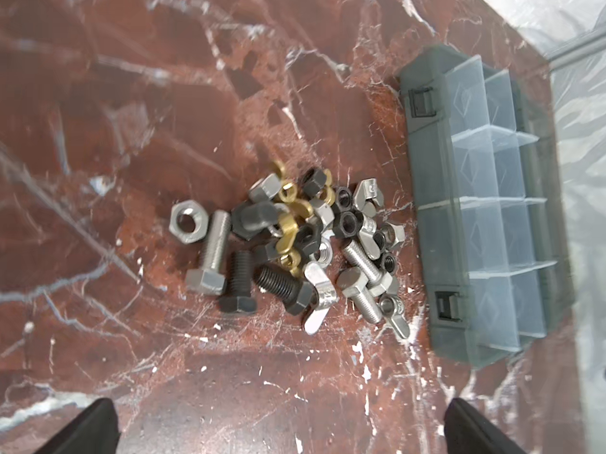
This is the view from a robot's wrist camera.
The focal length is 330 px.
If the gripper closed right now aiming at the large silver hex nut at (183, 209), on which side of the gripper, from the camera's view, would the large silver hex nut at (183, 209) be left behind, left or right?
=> Left.
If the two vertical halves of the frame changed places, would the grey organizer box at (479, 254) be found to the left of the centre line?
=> Yes.
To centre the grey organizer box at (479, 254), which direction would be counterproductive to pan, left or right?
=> Left.
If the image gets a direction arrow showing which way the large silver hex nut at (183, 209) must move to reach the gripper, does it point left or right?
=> Right.
